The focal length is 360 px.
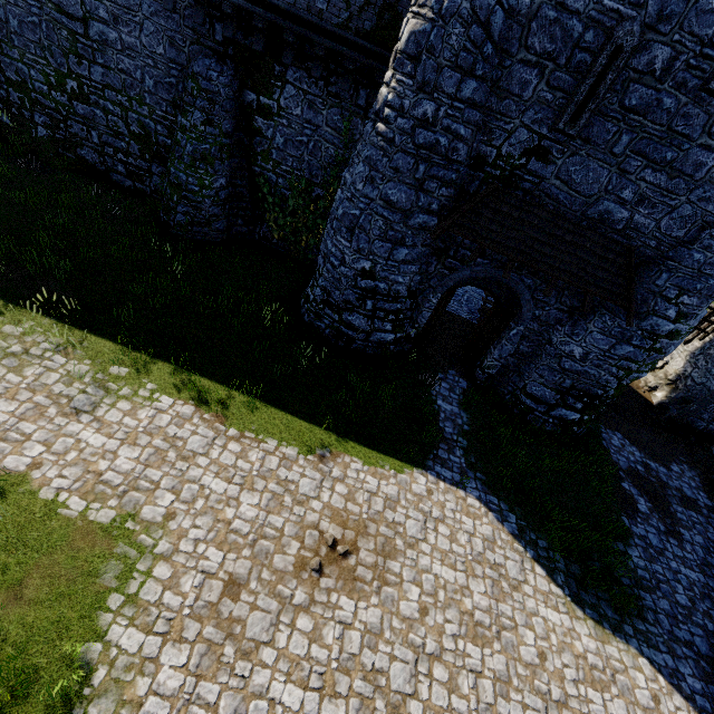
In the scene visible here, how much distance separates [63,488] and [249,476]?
3.46 m

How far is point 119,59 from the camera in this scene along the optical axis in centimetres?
1259

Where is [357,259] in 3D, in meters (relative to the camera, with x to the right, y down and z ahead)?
(0.02, -2.96, 10.83)

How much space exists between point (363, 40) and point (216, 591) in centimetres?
1439

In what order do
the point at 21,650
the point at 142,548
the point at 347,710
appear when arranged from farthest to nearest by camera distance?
the point at 142,548
the point at 347,710
the point at 21,650

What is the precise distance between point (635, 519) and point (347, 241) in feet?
42.7

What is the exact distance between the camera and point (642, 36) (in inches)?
294

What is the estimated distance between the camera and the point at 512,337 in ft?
40.7

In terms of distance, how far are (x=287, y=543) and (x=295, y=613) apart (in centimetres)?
122

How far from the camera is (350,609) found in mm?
7023

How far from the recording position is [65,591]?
19.3ft

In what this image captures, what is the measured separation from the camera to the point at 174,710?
5.39 m

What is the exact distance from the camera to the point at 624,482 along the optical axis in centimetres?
1286

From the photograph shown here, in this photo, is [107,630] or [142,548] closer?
[107,630]

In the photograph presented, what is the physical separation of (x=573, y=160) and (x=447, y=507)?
31.2 ft

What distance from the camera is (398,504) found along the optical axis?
896 centimetres

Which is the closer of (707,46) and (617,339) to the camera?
(707,46)

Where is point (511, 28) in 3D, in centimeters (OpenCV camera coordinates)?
(339, -720, 783)

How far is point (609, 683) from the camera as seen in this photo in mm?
7656

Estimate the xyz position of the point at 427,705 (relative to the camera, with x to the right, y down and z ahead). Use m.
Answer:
(1.27, 6.24, 6.39)

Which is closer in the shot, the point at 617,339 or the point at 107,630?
the point at 107,630

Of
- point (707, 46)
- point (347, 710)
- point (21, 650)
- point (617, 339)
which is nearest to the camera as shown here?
point (21, 650)

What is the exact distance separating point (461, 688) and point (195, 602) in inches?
205
